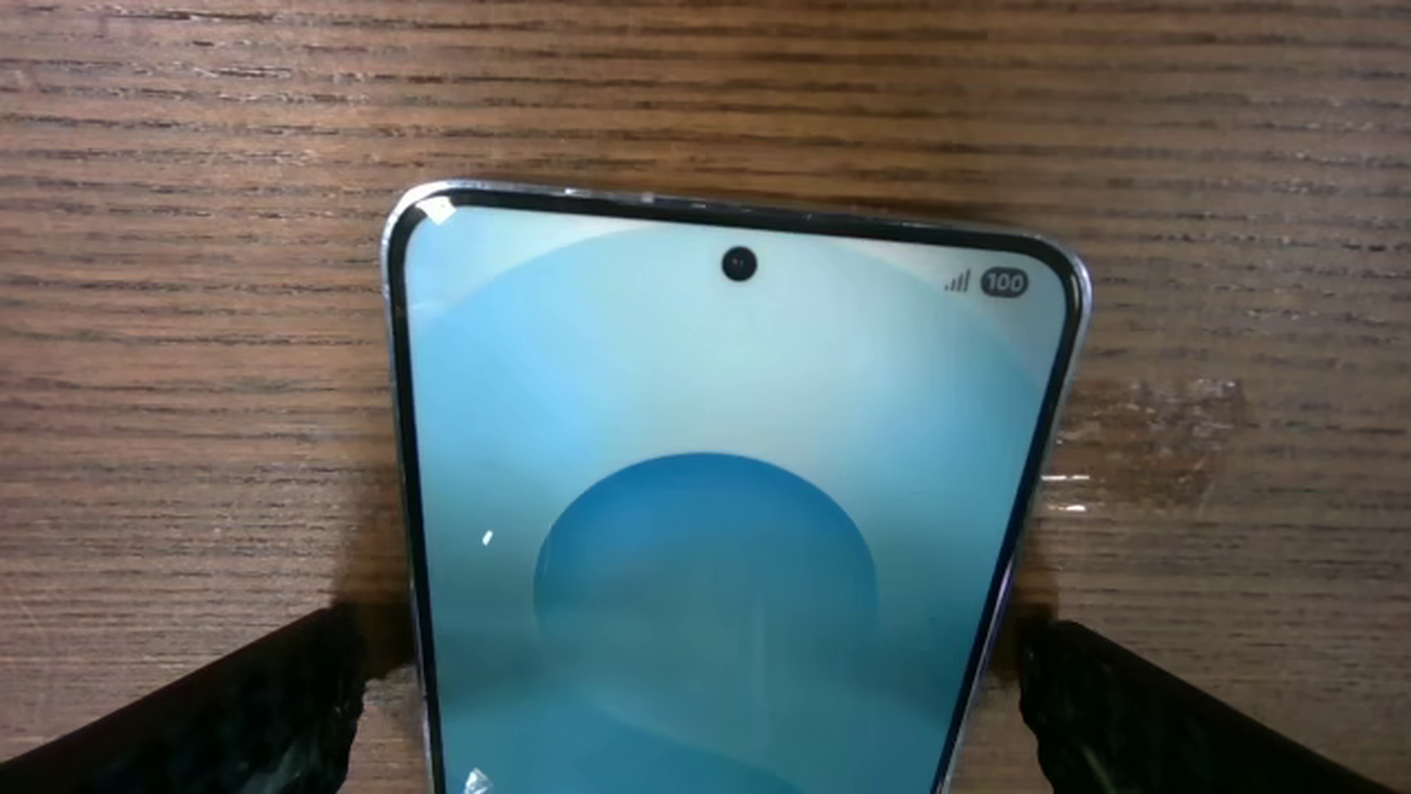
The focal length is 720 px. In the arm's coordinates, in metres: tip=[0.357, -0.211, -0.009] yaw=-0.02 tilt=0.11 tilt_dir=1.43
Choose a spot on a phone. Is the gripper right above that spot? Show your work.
Phone: pixel (728, 389)
Going straight down, the gripper lands at: (699, 652)
Error right in the picture ~ 0.003 m
Error up in the picture ~ 0.039 m
Picture right, in the arm's axes = (cos(yaw), sin(yaw)) = (cos(-0.02), sin(-0.02)) = (1.000, -0.020)
Picture up, in the arm's axes = (-sin(yaw), cos(yaw)) = (0.020, 1.000)
Move = error right * picture right + error up * picture up = 0.003 * (1.000, -0.020) + 0.039 * (0.020, 1.000) = (0.004, 0.039) m
Target = tip + move = (0.357, -0.211) + (0.004, 0.039) = (0.361, -0.172) m
Length of the move = sqrt(0.004**2 + 0.039**2) = 0.039 m
Lined up (within 0.02 m)? 0.039 >= 0.02, so no
